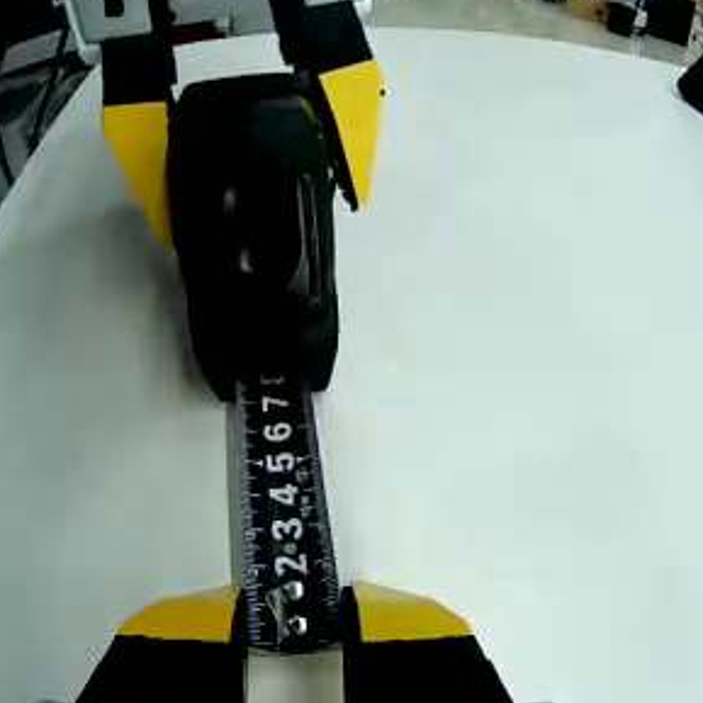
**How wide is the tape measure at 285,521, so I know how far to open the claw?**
23mm

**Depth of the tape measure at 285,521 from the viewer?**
129mm

